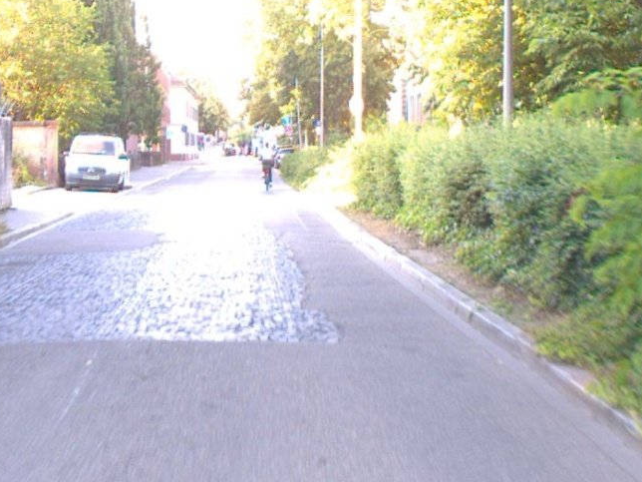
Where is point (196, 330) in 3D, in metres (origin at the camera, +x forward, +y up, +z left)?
(14.50, -0.76, 1.11)

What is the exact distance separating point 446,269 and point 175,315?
5.82m

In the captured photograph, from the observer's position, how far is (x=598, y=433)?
918 cm

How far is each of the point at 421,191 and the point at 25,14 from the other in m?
33.5

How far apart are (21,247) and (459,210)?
34.6 feet

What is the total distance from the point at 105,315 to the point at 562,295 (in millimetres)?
4691

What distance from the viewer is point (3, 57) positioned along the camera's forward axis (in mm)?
57843

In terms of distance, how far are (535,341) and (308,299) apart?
5669 millimetres

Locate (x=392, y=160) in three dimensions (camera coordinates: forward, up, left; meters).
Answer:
(34.75, 1.67, -1.54)

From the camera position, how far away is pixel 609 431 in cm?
918

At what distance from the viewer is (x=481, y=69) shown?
42.0m

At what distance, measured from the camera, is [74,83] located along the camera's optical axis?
5952cm

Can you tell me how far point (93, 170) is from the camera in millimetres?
56099

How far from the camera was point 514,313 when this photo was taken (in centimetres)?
1462

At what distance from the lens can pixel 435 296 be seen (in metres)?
17.8

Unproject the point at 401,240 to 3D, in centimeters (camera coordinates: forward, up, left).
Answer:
(2851, 3, -141)

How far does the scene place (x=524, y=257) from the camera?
54.6 ft
